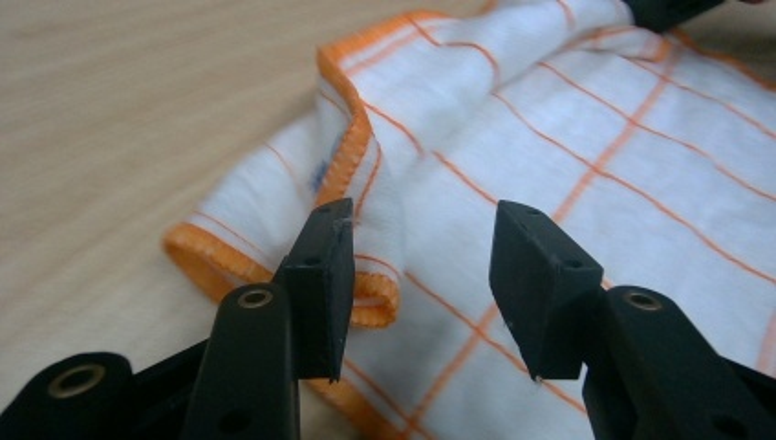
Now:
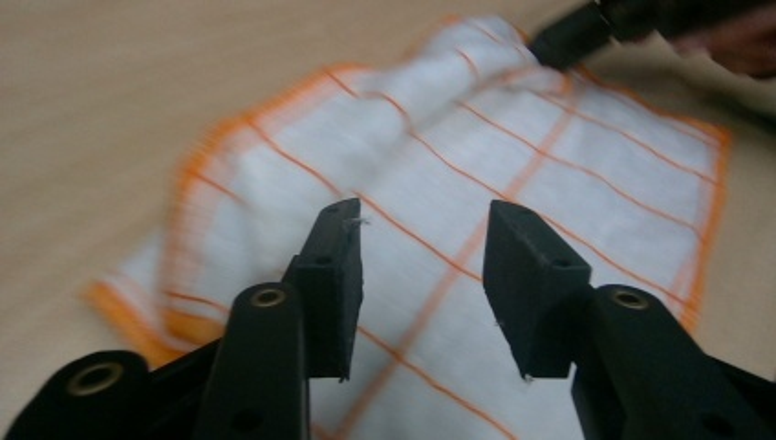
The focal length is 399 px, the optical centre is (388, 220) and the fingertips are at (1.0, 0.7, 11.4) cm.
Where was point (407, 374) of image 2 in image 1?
[489, 352]
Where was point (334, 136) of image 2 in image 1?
[421, 87]
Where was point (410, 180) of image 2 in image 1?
[493, 143]
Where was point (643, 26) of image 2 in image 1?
out of view
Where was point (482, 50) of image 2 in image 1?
[582, 1]
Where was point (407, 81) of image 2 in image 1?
[502, 30]
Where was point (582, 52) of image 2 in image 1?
[695, 11]
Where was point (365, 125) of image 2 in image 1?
[454, 76]
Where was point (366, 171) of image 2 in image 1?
[451, 129]
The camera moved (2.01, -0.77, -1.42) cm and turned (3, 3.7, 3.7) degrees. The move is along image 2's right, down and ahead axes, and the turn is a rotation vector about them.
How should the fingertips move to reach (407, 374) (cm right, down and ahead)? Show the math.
In image 1: (489, 352)
Lens distortion: small
Corrected for the turn = (489, 352) rotated by (-3, -3.7, -3.7) degrees = (473, 367)
Shift in x = 473 − 407 = 66 px
Pixels from centre = 473 − 388 = 85 px
Depth = (focal length × move right − pixels from centre × move ahead) / shift = (399 × 2.01 − 85 × (-1.42)) / 66 = (801.99 − (-120.7)) / 66 = 922.69 / 66 = 14.0 cm
Right of the camera = (x − centre x) × depth / focal length = (407 − 388) × 14.0 / 399 = 0.7 cm
Down from the camera = (y − centre y) × depth / focal length = (374 − 220) × 14.0 / 399 = 5.4 cm
From the fingertips = (right, down, depth) − fingertips = (0.7, 5.4, 14.0) − (1.0, 0.7, 11.4) = (-0.3, 4.7, 2.6) cm
Between the fingers? no
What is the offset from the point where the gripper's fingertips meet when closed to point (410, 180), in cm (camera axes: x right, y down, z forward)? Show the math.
In image 1: (493, 143)
Lens distortion: small
Corrected for the turn = (493, 143) rotated by (-3, -3.7, -3.7) degrees = (461, 160)
Shift in x = 461 − 410 = 51 px
Pixels from centre = 461 − 388 = 73 px
Depth = (focal length × move right − pixels from centre × move ahead) / shift = (399 × 2.01 − 73 × (-1.42)) / 51 = (801.99 − (-103.66)) / 51 = 905.65 / 51 = 17.8 cm
Right of the camera = (x − centre x) × depth / focal length = (410 − 388) × 17.8 / 399 = 1.0 cm
Down from the camera = (y − centre y) × depth / focal length = (180 − 220) × 17.8 / 399 = -1.8 cm
From the fingertips = (right, down, depth) − fingertips = (1.0, -1.8, 17.8) − (1.0, 0.7, 11.4) = (0.0, -2.5, 6.4) cm
Between the fingers? no
